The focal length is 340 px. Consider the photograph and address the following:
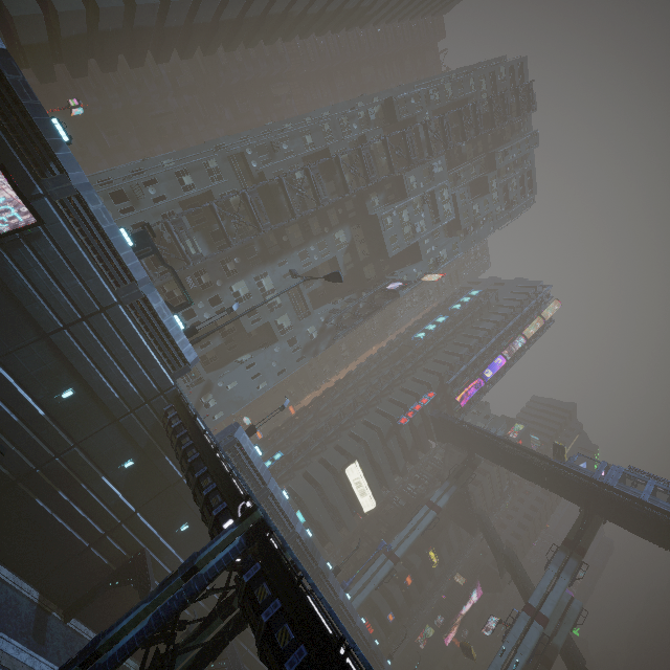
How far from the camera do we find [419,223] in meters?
47.4

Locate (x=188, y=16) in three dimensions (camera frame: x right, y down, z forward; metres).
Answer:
(-14.60, -31.88, 33.50)

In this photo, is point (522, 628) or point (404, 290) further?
point (404, 290)

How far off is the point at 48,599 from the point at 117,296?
18.2 metres

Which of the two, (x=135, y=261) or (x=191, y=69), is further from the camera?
(x=191, y=69)

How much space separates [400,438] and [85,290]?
161 feet

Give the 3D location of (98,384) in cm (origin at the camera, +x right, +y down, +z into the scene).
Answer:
(-1346, 283, 1909)

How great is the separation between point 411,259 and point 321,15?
3341 centimetres

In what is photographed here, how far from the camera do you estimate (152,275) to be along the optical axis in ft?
97.9

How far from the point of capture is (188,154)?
114ft

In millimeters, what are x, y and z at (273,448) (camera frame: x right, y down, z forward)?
(-10078, 18691, 55125)

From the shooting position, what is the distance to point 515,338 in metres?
63.8

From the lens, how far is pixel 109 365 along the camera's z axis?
19219mm

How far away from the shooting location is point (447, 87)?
49938mm

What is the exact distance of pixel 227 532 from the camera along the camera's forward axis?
11367mm

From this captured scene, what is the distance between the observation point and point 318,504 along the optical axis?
152 feet

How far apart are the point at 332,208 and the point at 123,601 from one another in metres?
41.5

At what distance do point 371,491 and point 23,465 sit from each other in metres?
43.8

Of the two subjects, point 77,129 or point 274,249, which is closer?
point 274,249

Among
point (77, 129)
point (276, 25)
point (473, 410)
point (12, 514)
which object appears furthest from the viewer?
point (473, 410)

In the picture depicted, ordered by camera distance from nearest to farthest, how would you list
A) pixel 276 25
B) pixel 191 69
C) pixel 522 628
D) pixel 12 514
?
1. pixel 12 514
2. pixel 522 628
3. pixel 276 25
4. pixel 191 69

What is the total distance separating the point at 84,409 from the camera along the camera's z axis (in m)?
19.1

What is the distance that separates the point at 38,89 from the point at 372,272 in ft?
180
